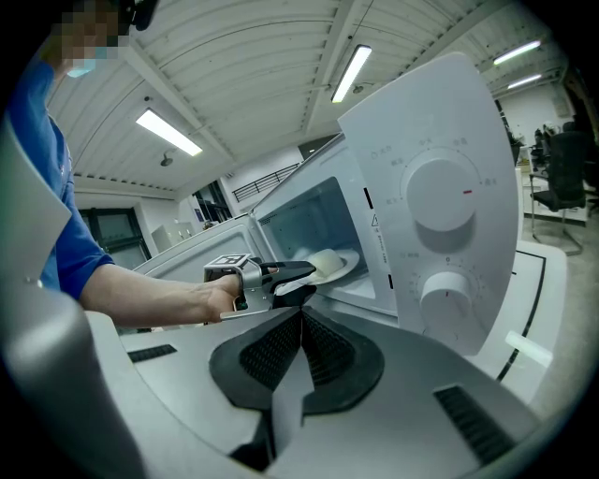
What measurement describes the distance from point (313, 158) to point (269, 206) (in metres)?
0.161

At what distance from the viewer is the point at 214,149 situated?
1.969m

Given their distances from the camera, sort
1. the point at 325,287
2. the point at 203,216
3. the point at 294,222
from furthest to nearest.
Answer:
1. the point at 203,216
2. the point at 294,222
3. the point at 325,287

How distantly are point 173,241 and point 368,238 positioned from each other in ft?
8.919

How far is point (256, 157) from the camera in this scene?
2.648 m

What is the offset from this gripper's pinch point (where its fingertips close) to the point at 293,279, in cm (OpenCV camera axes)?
(-0.6, 1.6, 12.6)

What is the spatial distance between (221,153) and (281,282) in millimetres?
2776

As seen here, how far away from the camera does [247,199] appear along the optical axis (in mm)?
4478

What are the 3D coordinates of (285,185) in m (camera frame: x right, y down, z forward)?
(-0.023, -0.081, 0.207)

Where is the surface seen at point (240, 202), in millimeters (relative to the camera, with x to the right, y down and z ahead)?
(-2062, -1213, 4451)

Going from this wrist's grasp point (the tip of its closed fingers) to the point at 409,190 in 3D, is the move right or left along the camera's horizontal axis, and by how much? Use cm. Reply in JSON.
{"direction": "right", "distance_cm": 6.2}

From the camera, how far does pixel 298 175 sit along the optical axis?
0.177 m

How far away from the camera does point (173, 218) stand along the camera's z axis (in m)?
2.338

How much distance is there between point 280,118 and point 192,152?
4.998 ft

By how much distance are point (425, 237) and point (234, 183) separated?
511.7 cm

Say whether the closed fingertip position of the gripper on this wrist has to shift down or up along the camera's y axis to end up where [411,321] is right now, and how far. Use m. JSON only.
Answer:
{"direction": "down", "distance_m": 0.027}

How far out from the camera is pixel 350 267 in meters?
0.260

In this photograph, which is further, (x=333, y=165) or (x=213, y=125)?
(x=213, y=125)

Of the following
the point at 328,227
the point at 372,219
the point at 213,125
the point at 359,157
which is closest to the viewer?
the point at 359,157

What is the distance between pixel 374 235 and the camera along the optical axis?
5.33 inches

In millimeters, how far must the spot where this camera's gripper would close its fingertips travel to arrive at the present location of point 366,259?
102

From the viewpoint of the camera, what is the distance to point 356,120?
0.072 m

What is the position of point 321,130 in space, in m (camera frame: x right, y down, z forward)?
(0.433, -2.312, 2.563)

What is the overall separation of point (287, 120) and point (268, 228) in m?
2.730

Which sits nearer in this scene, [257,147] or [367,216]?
[367,216]

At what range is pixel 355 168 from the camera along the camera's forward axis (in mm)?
118

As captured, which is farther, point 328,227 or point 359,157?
point 328,227
